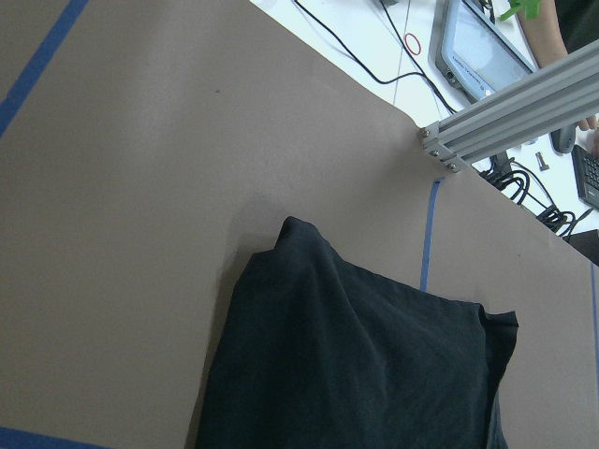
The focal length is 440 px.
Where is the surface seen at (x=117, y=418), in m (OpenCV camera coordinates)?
(-0.115, 0.120, 0.273)

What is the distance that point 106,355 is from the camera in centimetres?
27.8

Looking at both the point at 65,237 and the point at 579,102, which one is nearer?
the point at 65,237

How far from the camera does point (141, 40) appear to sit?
34.6 centimetres

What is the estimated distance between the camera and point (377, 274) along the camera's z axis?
43.0cm

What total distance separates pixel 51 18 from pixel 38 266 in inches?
7.05

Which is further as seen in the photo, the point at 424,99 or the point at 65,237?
the point at 424,99

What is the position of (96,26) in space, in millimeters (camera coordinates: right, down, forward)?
(-153, -152, 328)

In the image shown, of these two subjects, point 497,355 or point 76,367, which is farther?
point 497,355

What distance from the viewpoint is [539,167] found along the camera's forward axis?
3.070 feet

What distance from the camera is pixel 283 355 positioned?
1.094 ft

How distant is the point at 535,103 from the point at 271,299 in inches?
12.75

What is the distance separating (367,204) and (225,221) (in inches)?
6.48

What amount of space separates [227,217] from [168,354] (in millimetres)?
114

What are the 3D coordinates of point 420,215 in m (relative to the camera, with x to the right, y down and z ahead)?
(0.138, -0.013, 0.497)

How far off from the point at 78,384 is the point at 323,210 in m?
0.244

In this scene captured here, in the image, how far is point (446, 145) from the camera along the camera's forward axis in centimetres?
51.2

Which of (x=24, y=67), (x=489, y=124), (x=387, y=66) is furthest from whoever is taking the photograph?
(x=387, y=66)

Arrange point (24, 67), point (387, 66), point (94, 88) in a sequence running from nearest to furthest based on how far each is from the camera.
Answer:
point (24, 67), point (94, 88), point (387, 66)

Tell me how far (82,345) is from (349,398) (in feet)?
0.673

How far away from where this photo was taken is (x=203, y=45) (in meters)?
0.380

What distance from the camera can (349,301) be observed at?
0.394 metres

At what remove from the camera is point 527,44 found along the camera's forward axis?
106.8cm
